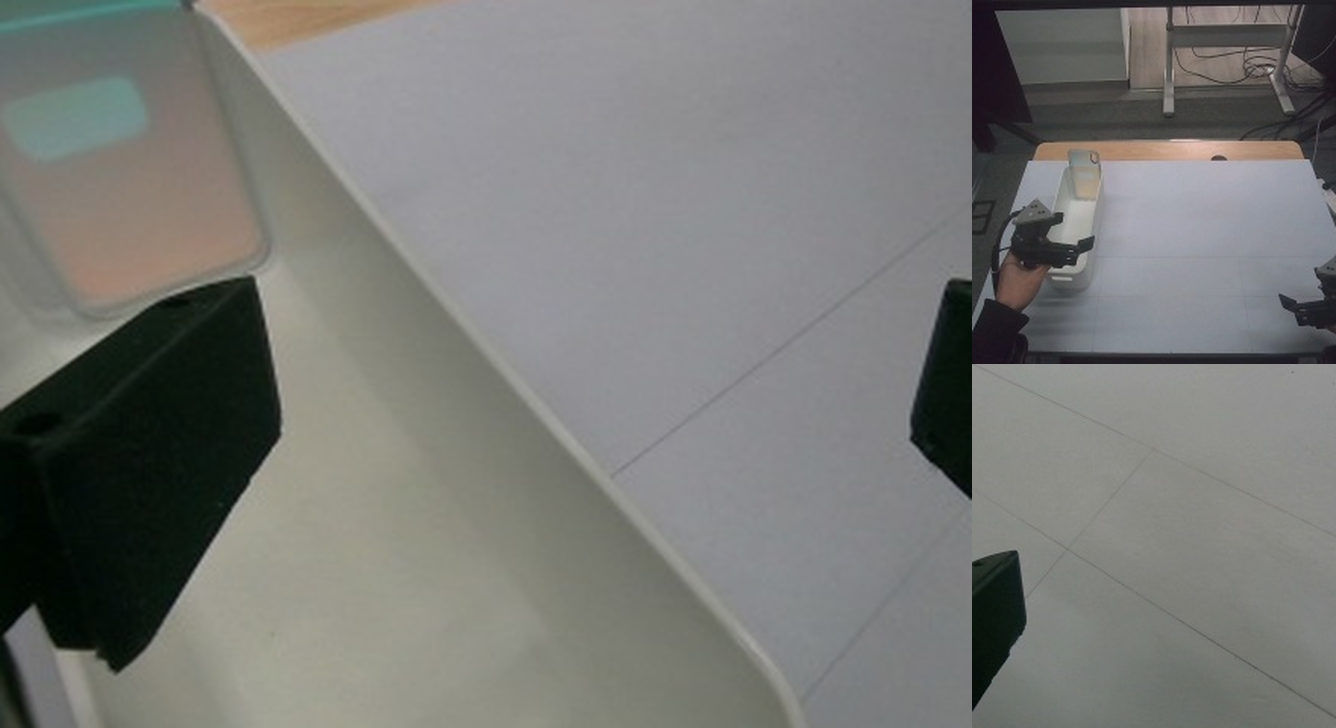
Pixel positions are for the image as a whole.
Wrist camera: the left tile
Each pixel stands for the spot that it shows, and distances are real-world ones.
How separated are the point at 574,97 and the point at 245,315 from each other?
32.8 centimetres

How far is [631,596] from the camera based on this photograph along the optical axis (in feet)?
0.482

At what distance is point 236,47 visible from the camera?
0.702 feet

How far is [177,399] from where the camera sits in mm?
75

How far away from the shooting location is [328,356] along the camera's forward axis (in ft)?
0.857

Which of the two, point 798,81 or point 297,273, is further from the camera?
point 798,81

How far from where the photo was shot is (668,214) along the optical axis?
321 millimetres

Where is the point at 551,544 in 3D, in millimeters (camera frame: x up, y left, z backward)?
(-47, -17, -175)

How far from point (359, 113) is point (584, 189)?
0.123m

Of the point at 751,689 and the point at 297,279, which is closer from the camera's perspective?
the point at 751,689

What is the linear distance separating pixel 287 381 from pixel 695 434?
0.154 meters

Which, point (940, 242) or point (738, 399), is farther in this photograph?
point (940, 242)

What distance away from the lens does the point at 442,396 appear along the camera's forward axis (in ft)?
0.635

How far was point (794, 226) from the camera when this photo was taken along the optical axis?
1.054 ft

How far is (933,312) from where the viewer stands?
0.293 metres

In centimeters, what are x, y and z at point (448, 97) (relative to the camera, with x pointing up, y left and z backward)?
(14.4, 1.9, -36.3)

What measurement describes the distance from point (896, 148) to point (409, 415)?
0.324 meters

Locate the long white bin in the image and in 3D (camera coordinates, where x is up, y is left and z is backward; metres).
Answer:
[409,498], at (-0.045, 0.025, -0.230)
